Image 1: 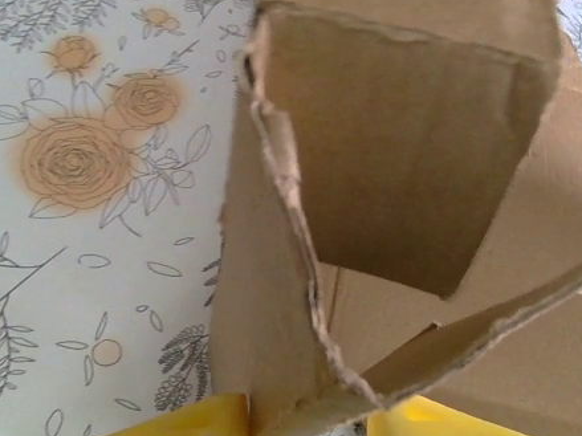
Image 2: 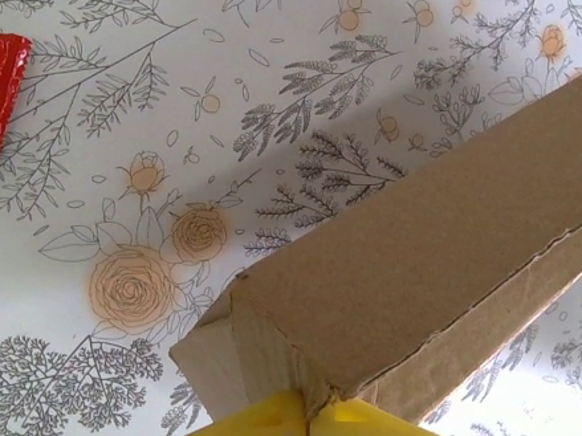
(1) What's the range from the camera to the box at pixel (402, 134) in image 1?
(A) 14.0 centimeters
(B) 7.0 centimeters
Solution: (B)
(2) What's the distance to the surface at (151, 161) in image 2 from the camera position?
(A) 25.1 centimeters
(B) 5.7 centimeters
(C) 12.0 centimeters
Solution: (A)
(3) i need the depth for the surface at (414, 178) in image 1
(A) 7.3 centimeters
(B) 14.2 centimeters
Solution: (A)
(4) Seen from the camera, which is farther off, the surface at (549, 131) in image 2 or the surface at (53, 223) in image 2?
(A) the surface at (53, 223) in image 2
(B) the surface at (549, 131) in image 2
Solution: (A)
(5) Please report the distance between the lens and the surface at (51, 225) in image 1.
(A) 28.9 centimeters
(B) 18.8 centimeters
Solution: (B)
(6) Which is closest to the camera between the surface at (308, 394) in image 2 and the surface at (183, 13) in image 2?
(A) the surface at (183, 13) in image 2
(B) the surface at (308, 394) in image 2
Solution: (B)
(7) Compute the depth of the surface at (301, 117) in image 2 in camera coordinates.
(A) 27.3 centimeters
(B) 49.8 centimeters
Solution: (A)
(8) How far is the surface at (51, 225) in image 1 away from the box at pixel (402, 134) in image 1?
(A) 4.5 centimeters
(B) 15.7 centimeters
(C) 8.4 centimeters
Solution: (B)
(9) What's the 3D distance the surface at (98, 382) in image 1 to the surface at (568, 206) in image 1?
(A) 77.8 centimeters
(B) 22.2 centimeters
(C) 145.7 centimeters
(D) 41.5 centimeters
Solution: (B)
